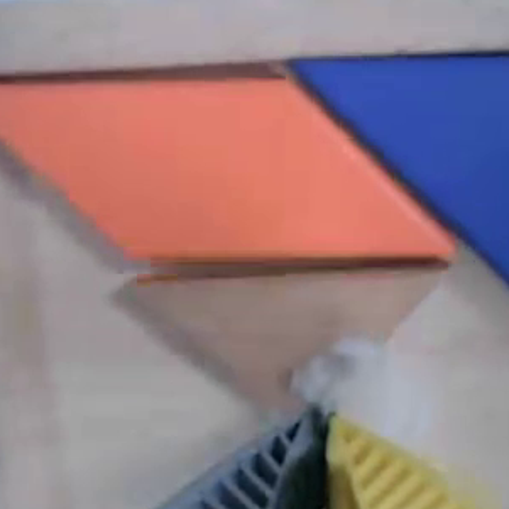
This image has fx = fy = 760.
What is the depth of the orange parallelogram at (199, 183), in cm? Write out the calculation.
Actual span: about 2.8 cm
Opposite edges: (198, 69), (200, 265)
Apparent span = sqrt((200 - 198)^2 + (265 - 69)^2) = 196 px
Distance from the camera = focal length * actual span / apparent span = 760 * 2.8 / 196 = 10.9 cm
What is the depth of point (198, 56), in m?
0.111
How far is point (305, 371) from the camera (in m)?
0.122
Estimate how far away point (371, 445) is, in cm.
11.8
